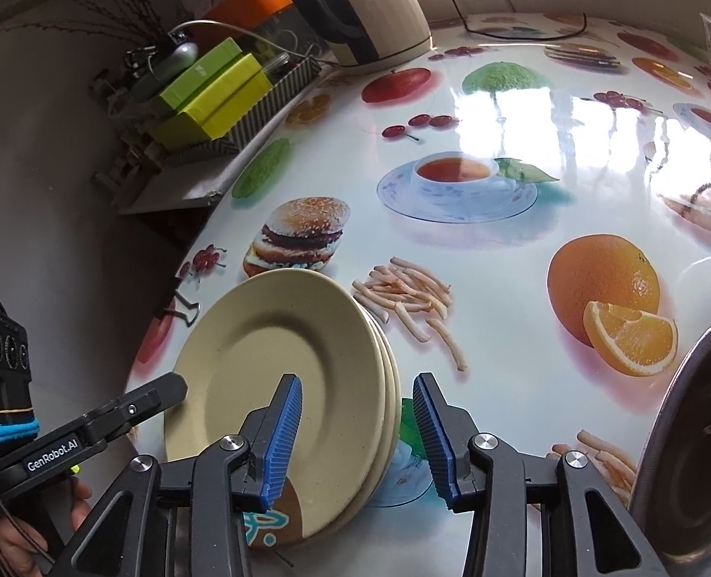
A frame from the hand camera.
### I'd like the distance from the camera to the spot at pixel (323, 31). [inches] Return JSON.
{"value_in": 10.1}

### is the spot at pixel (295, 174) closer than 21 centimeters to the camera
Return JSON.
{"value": false}

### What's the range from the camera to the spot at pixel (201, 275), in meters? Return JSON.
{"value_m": 0.282}

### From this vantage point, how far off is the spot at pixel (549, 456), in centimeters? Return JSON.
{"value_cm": 10.0}

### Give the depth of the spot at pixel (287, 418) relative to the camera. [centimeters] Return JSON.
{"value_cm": 9.4}

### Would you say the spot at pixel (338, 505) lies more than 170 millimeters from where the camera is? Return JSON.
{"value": false}

